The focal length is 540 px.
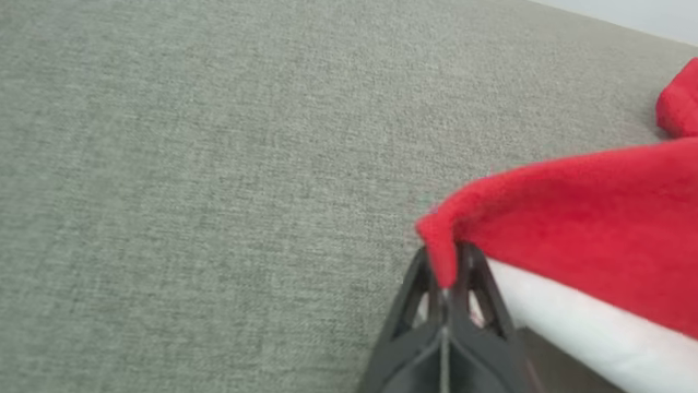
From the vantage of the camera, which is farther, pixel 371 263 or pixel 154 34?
pixel 154 34

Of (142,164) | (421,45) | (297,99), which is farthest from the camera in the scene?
(421,45)

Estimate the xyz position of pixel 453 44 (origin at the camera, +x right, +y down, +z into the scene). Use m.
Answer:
(0.052, -0.076, 0.266)

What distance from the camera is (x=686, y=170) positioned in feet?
0.40

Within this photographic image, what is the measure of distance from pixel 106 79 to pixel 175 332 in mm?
102

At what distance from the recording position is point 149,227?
0.15 metres

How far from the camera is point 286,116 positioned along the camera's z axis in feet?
0.65

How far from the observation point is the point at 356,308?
0.15 meters

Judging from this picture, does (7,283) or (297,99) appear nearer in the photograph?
(7,283)

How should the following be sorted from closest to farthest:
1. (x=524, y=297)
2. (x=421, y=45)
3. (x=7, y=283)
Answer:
(x=524, y=297), (x=7, y=283), (x=421, y=45)

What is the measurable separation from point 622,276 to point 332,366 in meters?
0.07

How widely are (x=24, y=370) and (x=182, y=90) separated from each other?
105mm

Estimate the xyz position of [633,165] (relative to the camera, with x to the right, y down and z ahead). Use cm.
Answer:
(6.6, -0.7, 11.9)

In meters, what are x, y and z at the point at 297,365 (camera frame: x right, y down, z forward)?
(-0.013, 0.042, 0.135)

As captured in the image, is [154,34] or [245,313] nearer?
[245,313]

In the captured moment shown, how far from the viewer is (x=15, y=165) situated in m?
0.16

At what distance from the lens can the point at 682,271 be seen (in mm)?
123

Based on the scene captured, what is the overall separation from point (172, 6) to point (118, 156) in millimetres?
97

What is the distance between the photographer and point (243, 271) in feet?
0.49

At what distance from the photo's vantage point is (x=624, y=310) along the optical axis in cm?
11.9

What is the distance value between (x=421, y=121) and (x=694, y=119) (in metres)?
0.14

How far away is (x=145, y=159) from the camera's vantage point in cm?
17.2

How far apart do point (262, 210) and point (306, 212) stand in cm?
1.3
